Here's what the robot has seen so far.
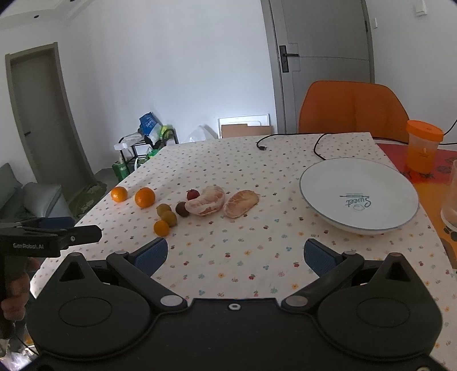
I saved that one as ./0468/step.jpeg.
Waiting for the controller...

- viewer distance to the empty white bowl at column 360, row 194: 0.33m
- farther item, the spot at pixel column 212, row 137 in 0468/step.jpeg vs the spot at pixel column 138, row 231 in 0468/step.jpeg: the spot at pixel column 212, row 137 in 0468/step.jpeg
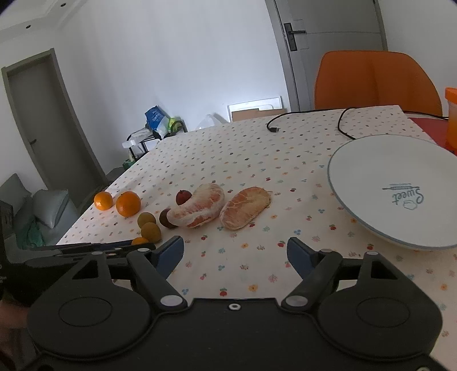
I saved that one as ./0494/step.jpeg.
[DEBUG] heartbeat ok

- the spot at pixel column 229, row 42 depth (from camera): 1.41m
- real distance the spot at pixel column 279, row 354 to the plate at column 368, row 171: 0.27m
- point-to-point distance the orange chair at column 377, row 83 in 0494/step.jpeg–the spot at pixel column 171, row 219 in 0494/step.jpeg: 0.75m
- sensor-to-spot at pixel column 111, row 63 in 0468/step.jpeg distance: 1.74m
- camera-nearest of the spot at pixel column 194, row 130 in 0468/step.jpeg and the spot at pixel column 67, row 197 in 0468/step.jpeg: the spot at pixel column 194, row 130 in 0468/step.jpeg
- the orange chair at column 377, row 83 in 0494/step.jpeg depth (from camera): 0.54m
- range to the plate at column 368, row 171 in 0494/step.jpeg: 0.24m
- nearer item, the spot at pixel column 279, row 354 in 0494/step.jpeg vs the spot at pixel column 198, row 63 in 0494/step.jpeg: the spot at pixel column 279, row 354 in 0494/step.jpeg
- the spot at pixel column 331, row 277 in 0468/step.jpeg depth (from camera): 0.07m
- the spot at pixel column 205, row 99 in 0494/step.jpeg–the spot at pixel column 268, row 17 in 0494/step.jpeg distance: 0.91m
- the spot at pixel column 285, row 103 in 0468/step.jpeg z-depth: 1.65m
